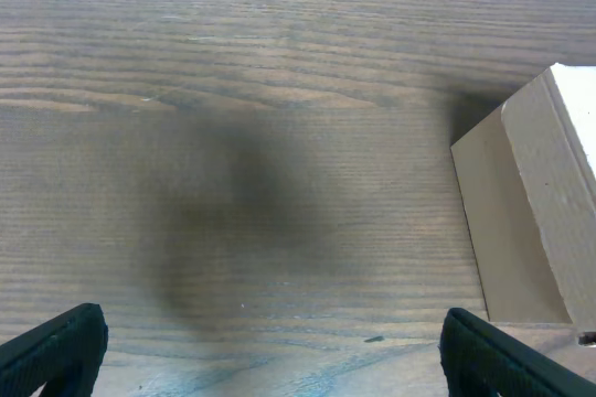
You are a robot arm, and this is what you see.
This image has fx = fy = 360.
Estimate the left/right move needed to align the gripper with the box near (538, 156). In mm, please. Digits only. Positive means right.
151

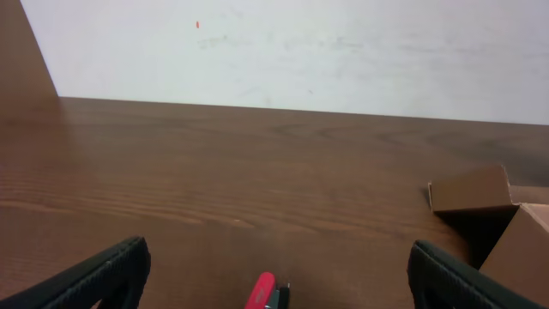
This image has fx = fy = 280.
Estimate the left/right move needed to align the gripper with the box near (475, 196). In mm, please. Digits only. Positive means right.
202

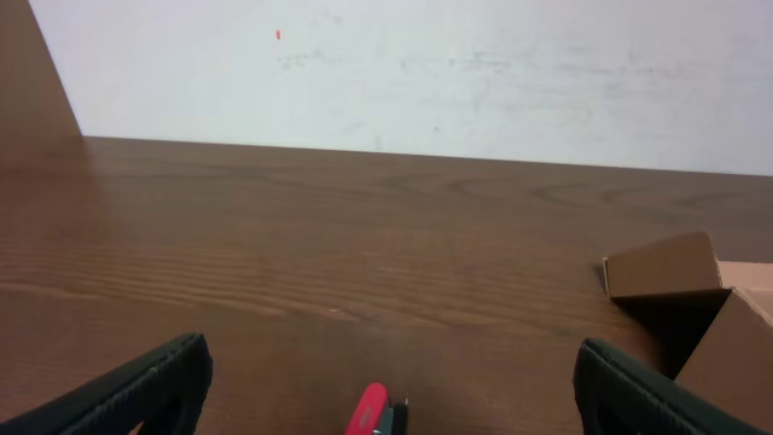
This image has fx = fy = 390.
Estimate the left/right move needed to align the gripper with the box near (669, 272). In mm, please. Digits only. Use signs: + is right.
203

